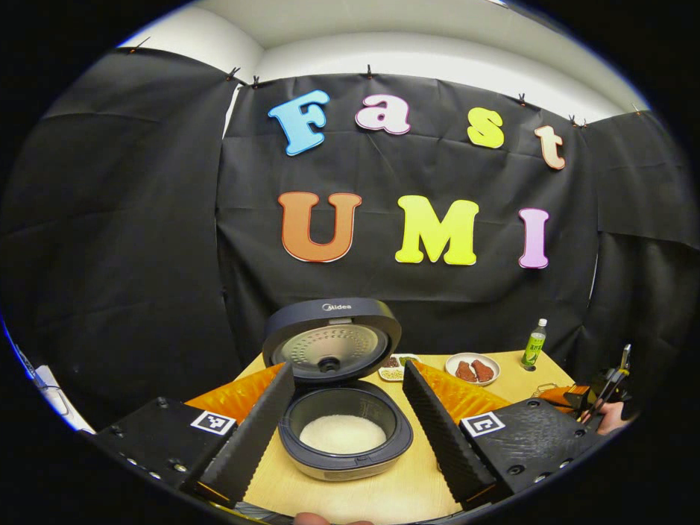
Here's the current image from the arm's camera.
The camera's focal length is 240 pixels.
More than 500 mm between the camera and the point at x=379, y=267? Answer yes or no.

Yes

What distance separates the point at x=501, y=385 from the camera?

522 mm

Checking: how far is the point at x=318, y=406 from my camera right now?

396 mm

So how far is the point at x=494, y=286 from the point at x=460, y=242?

247 mm

